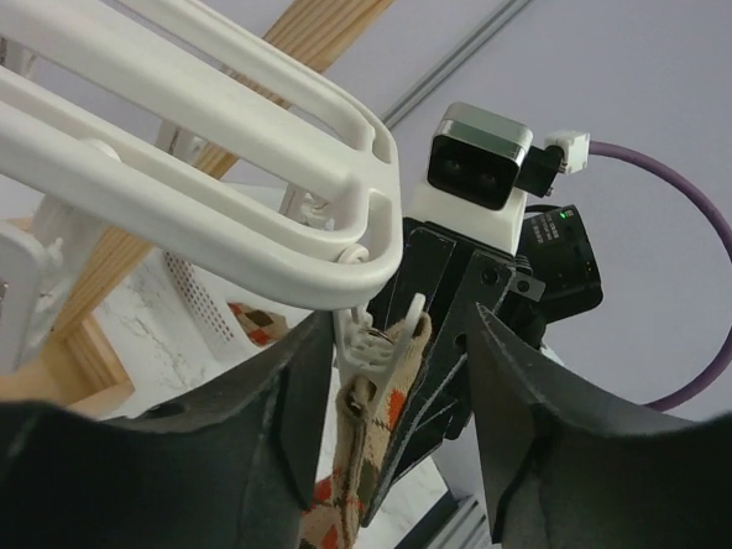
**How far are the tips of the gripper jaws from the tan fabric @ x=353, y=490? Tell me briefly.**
Distance from the claw tips to the tan fabric @ x=353, y=490 is estimated at 6.8cm.

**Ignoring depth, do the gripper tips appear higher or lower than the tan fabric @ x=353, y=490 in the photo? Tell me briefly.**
The gripper tips are higher in the photo.

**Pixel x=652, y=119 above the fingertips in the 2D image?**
Yes.

